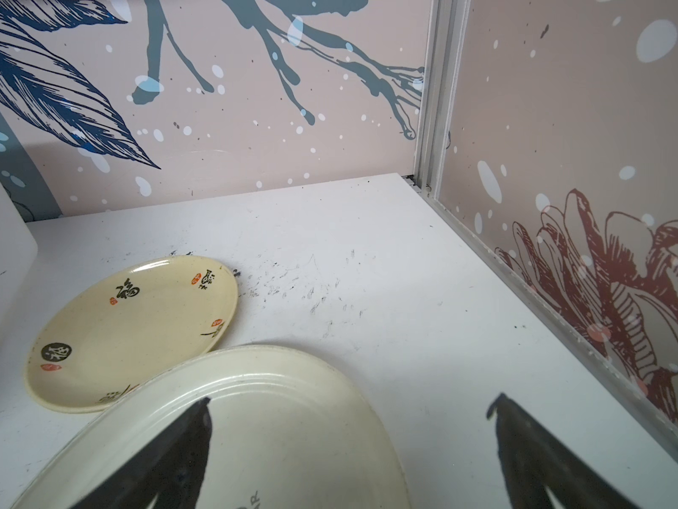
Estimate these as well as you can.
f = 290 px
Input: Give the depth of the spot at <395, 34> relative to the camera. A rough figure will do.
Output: It's about 40 cm away.
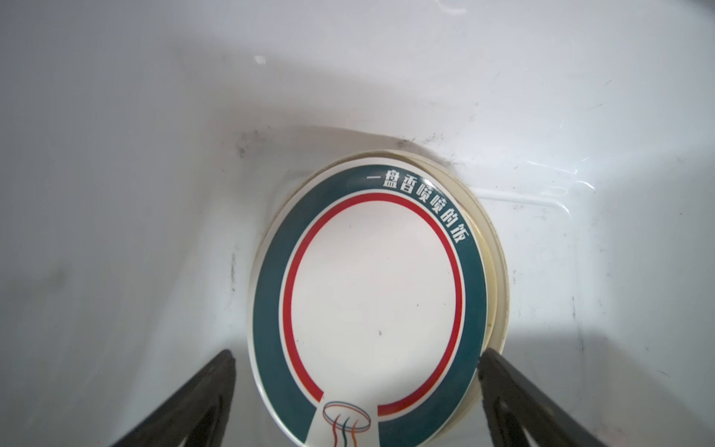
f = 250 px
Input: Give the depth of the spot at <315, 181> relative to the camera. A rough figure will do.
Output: It's about 17 cm away.
